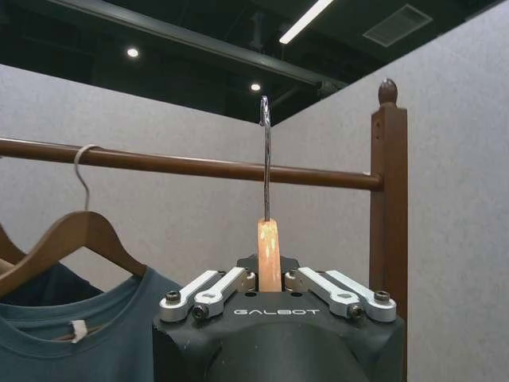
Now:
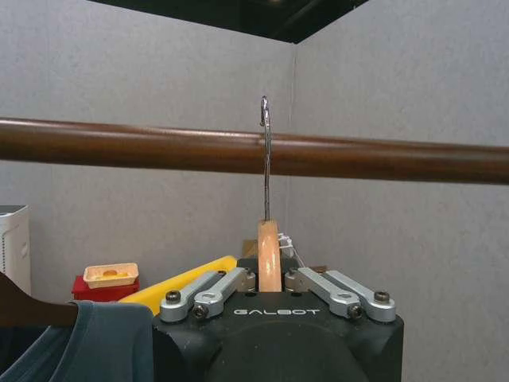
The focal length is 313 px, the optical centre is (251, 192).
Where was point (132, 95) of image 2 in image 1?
hidden
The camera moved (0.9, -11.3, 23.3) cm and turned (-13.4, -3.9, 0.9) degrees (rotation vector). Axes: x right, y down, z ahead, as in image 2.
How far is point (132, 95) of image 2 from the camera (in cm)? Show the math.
Match in image 1: hidden, so can't triangulate
Estimated depth ~ 111.9 cm
